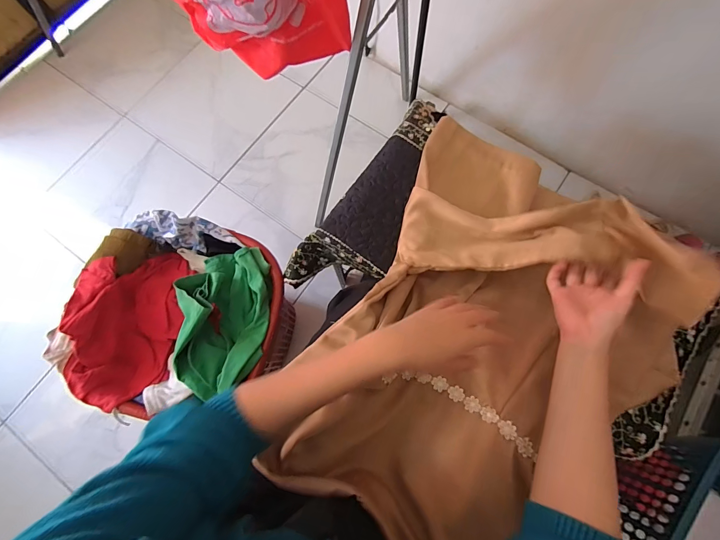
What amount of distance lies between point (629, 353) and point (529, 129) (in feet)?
3.013

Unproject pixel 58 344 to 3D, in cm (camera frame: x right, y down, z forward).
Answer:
(-59.0, 14.6, 67.4)

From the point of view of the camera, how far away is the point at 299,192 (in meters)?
1.194

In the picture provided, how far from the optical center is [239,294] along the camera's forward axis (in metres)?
0.730

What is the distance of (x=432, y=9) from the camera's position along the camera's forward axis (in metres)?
1.029

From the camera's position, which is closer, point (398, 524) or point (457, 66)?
point (398, 524)

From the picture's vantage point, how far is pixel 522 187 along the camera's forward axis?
23.78 inches

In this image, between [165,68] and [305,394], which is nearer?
[305,394]

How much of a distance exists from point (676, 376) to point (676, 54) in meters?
0.894

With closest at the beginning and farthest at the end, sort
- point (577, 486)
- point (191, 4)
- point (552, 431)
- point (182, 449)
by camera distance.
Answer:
point (182, 449) < point (577, 486) < point (552, 431) < point (191, 4)

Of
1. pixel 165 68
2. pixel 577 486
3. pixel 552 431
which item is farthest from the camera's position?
pixel 165 68

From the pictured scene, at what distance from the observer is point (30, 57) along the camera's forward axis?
4.717 feet

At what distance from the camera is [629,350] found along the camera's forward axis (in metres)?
0.532

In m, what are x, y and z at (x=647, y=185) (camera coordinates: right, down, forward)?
(0.955, -0.282, 1.144)

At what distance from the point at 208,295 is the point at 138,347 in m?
0.211

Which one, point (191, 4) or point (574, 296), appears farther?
point (191, 4)

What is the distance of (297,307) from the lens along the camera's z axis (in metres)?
1.131

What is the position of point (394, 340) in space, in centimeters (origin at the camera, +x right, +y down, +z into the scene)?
(3.6, 7.3, 35.8)

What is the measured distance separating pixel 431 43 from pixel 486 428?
1.174m

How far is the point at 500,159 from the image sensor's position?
2.075ft

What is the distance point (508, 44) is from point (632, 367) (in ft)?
3.126

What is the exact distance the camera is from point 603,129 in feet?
3.632

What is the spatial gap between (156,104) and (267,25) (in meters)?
1.017
